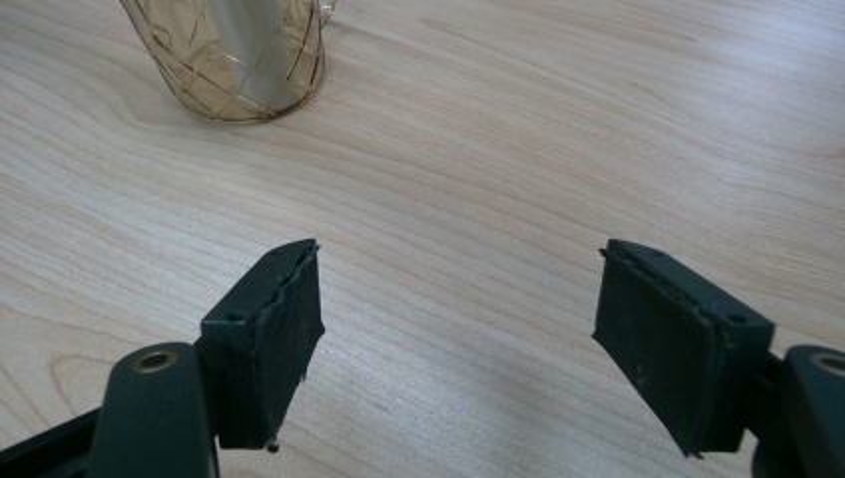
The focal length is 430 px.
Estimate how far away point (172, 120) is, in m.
0.190
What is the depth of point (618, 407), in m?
0.130
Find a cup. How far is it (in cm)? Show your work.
Position in the image: (236, 48)
Edge pixels: (156, 60), (323, 60)
Span in pixels = 323 - 156 = 167 px
Physical span ≈ 6.6 cm
Distance = focal length · physical span / span in pixels = 430 · 6.6 / 167 = 17.0 cm
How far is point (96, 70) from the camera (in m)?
0.206
